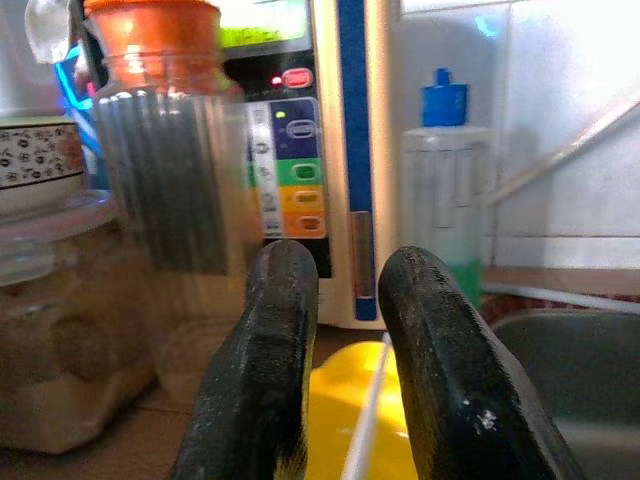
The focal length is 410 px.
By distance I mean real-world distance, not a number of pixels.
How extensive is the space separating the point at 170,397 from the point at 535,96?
0.436 m

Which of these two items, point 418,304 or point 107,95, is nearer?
point 418,304

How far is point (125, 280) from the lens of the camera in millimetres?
255

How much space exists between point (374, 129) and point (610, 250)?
0.343 m

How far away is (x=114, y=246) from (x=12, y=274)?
55mm

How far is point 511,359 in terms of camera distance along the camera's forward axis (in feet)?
0.204

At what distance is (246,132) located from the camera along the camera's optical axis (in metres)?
0.277

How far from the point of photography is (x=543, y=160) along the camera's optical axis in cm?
42.1

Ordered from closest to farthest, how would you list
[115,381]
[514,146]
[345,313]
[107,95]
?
[107,95] < [115,381] < [345,313] < [514,146]

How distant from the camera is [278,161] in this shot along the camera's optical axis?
0.291m

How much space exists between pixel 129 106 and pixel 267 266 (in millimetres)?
177

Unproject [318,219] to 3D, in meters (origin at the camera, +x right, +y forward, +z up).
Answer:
(-0.004, 0.299, 0.015)

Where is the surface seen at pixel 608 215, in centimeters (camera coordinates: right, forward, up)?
(30.9, 43.0, 2.7)

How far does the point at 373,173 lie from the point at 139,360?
8.10 inches

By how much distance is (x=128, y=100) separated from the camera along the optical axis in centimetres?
21.6

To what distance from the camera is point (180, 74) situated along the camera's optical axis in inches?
8.85

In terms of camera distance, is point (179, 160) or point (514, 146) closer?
point (179, 160)

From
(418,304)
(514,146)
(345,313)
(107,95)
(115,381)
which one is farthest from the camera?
(514,146)

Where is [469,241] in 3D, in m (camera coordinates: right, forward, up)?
(0.102, 0.279, -0.001)

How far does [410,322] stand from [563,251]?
0.456 metres

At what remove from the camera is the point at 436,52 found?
415 millimetres

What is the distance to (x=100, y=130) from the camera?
22.6cm
